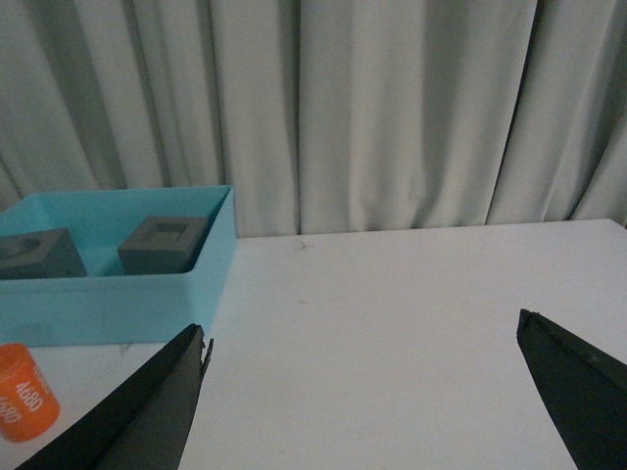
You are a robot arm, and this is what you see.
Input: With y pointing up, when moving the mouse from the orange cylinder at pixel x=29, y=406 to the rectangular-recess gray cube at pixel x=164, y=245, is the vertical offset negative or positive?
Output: Positive.
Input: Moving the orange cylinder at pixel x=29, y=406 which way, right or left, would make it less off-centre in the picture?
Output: Right.
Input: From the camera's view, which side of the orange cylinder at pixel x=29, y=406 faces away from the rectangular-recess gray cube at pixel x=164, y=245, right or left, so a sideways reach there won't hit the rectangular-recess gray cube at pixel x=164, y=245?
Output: Left.
